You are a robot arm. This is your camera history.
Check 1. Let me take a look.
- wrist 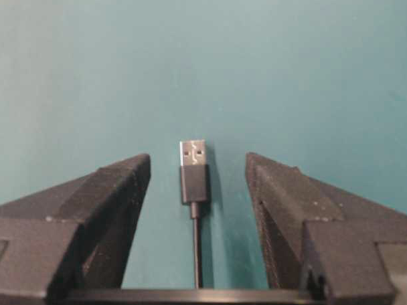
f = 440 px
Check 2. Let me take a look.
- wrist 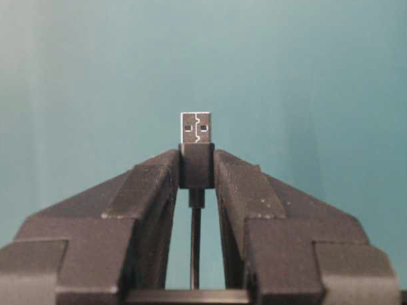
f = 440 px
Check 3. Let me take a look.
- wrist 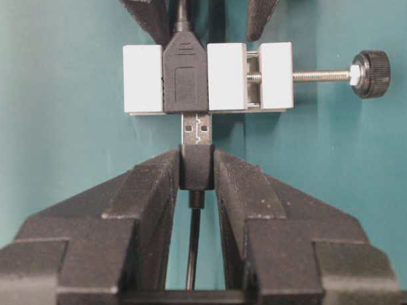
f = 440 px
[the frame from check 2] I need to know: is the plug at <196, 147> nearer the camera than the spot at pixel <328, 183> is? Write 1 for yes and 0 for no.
1
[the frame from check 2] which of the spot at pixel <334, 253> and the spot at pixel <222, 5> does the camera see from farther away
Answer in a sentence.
Of the spot at pixel <334, 253> and the spot at pixel <222, 5>, the camera is farther from the spot at pixel <222, 5>.
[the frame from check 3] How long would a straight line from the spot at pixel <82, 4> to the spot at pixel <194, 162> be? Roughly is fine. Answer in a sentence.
In the real scene, the spot at pixel <82, 4> and the spot at pixel <194, 162> are separated by 3 inches, point to point.
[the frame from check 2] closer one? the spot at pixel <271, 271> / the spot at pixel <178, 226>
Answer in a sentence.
Of the spot at pixel <271, 271> and the spot at pixel <178, 226>, the lower depth value goes to the spot at pixel <271, 271>.
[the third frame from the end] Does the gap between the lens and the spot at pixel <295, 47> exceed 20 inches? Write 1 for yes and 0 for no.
0
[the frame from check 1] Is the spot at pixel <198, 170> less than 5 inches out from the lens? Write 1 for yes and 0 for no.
0
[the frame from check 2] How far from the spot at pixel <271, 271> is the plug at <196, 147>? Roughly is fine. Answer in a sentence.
The direct distance between the plug at <196, 147> and the spot at pixel <271, 271> works out to 4 inches.
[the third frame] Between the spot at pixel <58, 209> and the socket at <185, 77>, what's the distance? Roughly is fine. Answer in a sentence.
The vector from the spot at pixel <58, 209> to the socket at <185, 77> has a length of 3 inches.
